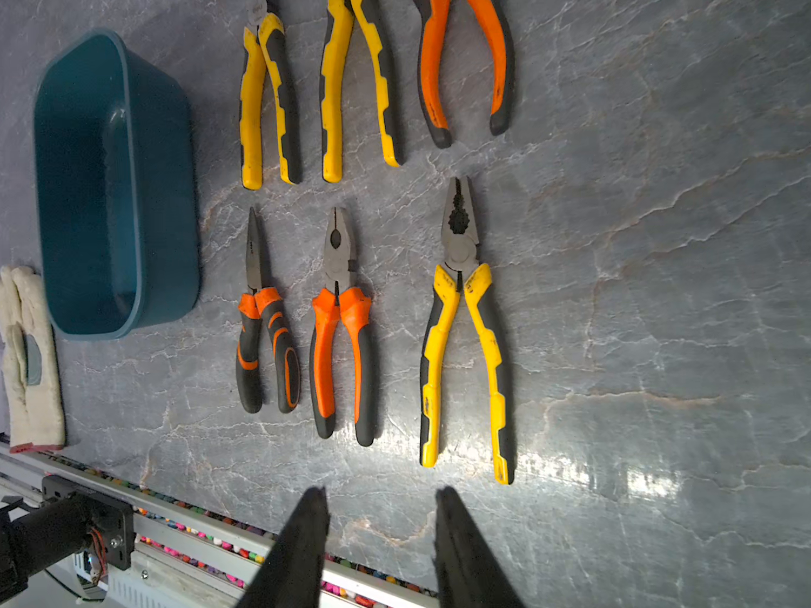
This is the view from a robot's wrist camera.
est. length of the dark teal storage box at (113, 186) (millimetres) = 236
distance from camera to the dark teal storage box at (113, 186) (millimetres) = 396
